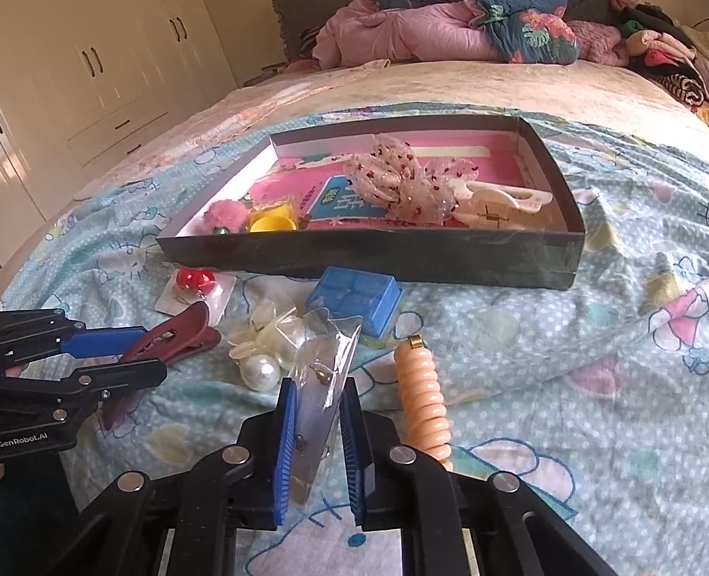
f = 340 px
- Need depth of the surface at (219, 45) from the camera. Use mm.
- 2225mm, roughly.
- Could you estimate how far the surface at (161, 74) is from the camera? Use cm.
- Its depth is about 185.1cm.
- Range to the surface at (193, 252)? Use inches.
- The camera is 9.2in from the surface at (193, 252).
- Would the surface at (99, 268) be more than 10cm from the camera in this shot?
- yep
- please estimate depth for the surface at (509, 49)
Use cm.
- About 83.7cm from the camera.
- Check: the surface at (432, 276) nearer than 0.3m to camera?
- yep
